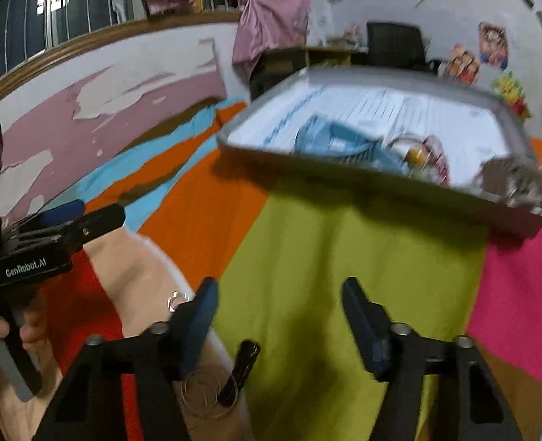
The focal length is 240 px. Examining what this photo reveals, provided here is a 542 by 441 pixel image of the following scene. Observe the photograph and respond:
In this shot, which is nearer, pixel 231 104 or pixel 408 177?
pixel 408 177

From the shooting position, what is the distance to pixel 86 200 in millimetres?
586

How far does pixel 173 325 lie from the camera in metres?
0.078

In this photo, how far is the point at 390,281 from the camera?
0.152 m

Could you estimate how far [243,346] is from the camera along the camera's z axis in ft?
0.507

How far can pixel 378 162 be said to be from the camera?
173 millimetres

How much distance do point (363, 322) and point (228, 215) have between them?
18.6 cm

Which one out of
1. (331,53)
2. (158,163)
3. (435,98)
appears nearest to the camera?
(435,98)

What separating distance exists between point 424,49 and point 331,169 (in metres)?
1.891

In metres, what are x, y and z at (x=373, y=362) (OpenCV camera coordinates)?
(0.035, 0.050, 0.066)

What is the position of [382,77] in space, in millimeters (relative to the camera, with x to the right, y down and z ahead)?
(176, -229, 298)

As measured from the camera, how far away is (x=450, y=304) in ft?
0.410

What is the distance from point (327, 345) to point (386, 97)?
1.056 feet

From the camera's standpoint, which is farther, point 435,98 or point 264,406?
point 435,98

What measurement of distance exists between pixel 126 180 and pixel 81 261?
1.479 ft

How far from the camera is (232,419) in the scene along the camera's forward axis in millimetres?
118

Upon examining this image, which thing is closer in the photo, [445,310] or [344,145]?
[445,310]

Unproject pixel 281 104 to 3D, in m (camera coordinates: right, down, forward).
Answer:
(0.015, -0.173, 0.325)

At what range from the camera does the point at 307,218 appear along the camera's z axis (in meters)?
0.207

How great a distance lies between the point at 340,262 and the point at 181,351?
0.431 feet

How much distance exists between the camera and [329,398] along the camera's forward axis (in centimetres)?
11.6

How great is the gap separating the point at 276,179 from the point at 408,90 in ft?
0.865

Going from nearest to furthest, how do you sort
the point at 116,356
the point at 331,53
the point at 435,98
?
the point at 116,356, the point at 435,98, the point at 331,53
